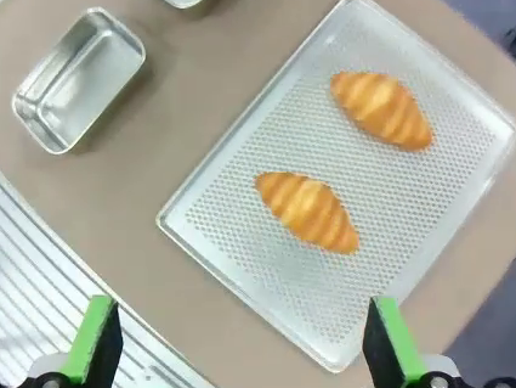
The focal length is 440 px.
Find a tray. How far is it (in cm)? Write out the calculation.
Position in the image: (430, 220)
Opposite edges: (252, 102), (436, 257)
Apparent size = √((436 − 252)² + (257 − 102)²) = 241 px
Actual size ≈ 31.0 cm
Depth = focal length × actual size / apparent size = 440 × 31.0 / 241 = 56.6 cm
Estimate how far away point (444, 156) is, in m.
0.531
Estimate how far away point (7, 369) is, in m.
0.714
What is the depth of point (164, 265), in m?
0.559
